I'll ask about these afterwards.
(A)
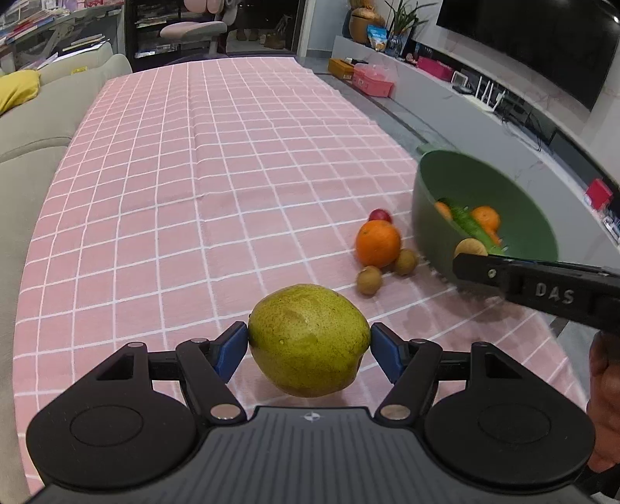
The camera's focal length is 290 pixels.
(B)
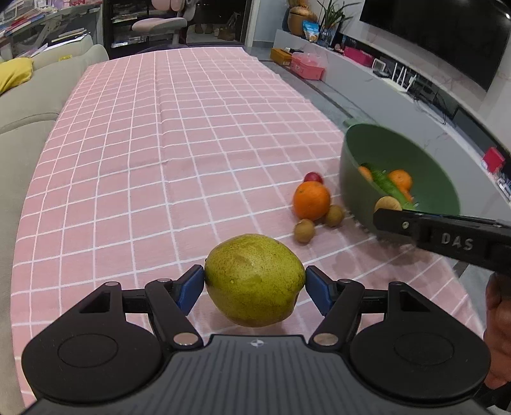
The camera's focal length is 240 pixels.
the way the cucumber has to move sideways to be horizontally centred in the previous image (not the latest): left.
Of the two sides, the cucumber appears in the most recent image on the right.
